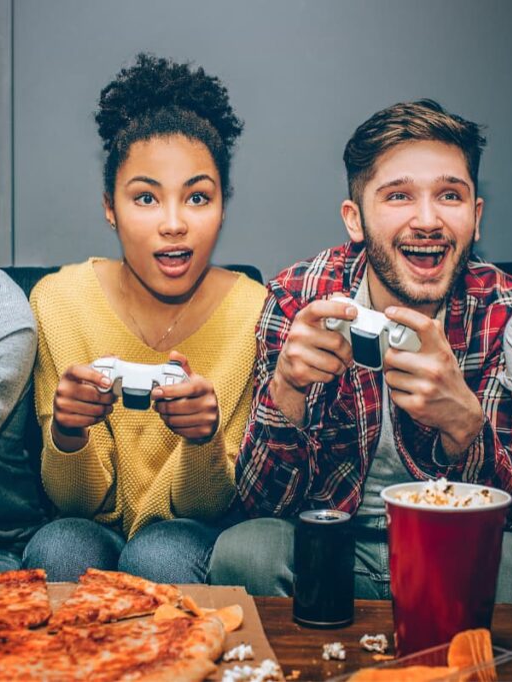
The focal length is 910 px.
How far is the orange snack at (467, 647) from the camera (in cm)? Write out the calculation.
Endpoints: (448, 649), (493, 649)
Real size ≈ 5.7 cm
Size in the image = 493 − 448 = 45 px
Distance from the camera = focal length × real size / size in the image = 910 × 5.7 / 45 = 115.3 cm
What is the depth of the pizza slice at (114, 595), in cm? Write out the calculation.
Endpoints: (52, 613), (182, 598)
Real size ≈ 19.5 cm
Size in the image = √((182 − 52)² + (613 − 598)²) = 131 px
Distance from the camera = focal length × real size / size in the image = 910 × 19.5 / 131 = 135.5 cm
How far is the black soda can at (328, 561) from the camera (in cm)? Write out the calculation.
Endpoints: (323, 509), (321, 628)
Real size ≈ 17.4 cm
Size in the image = √((323 − 321)² + (628 − 509)²) = 119 px
Distance from the camera = focal length × real size / size in the image = 910 × 17.4 / 119 = 133.1 cm
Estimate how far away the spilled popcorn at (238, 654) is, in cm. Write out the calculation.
Endpoints: (222, 656), (254, 652)
Real size ≈ 4.2 cm
Size in the image = √((254 − 222)² + (656 − 652)²) = 32 px
Distance from the camera = focal length × real size / size in the image = 910 × 4.2 / 32 = 119.4 cm
